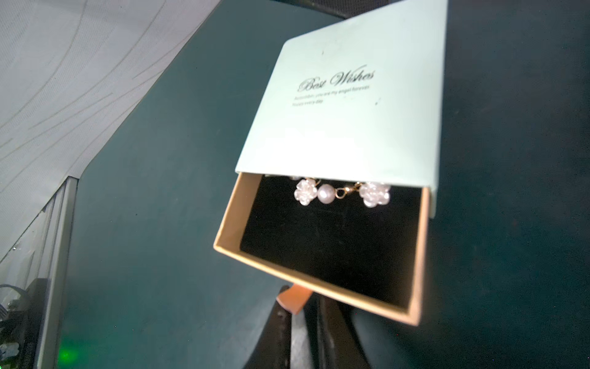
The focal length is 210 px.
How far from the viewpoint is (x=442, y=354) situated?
76 millimetres

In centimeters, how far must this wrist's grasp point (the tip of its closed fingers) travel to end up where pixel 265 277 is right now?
3.2

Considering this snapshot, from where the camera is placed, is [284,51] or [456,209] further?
[284,51]

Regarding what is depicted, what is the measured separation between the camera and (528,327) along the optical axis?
2.72 inches

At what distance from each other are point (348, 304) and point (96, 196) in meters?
0.38

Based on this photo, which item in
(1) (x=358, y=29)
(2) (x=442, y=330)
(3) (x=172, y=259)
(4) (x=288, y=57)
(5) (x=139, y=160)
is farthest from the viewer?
(5) (x=139, y=160)

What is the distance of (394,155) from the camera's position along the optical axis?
0.255ft

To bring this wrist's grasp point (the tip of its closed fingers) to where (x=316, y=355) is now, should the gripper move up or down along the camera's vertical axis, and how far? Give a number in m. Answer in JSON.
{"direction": "down", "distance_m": 0.023}

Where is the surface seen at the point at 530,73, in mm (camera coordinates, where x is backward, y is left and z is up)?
(-99, -112, 49)

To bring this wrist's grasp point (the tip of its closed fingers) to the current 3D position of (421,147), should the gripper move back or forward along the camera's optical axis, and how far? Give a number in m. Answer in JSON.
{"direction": "back", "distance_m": 0.021}

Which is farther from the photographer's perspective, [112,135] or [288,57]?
[112,135]

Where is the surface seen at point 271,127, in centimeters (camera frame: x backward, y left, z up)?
(-11.9, 1.5, 2.9)

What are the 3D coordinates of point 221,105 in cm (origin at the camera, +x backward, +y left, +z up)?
(-22.7, 8.3, 7.9)

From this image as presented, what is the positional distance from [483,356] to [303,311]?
69 millimetres

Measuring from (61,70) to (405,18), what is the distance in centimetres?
48.4

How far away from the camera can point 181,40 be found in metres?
0.39

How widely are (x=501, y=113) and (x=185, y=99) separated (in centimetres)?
31.7

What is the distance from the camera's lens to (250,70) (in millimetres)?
229

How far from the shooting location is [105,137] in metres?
0.39

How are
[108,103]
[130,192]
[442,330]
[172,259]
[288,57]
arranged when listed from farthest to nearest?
[108,103]
[130,192]
[172,259]
[288,57]
[442,330]

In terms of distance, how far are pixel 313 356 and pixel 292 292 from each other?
0.100ft

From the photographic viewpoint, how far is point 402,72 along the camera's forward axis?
0.299 ft

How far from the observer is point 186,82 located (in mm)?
303

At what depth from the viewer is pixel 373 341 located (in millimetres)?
86

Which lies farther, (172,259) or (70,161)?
(70,161)

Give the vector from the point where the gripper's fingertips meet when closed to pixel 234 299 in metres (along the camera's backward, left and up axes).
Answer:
(-0.029, 0.038, -0.016)

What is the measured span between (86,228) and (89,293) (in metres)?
0.11
